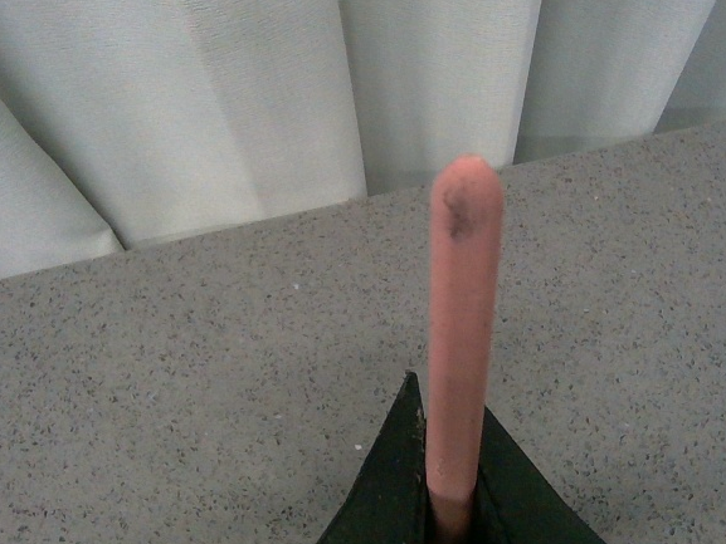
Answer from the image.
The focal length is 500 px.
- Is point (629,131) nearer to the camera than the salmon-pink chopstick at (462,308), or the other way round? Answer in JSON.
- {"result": "salmon-pink chopstick at (462,308)"}
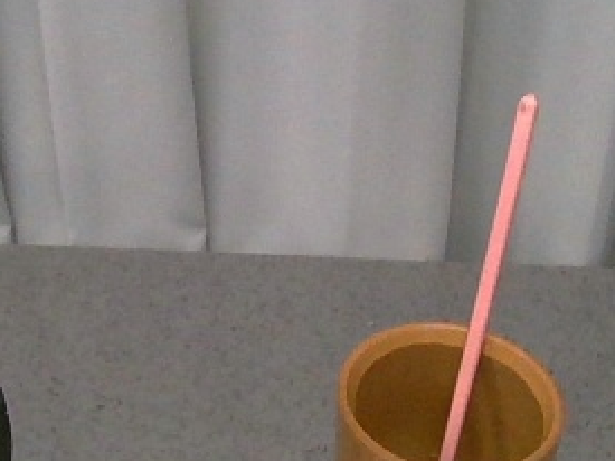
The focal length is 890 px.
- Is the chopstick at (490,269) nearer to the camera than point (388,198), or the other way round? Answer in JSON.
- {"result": "chopstick at (490,269)"}
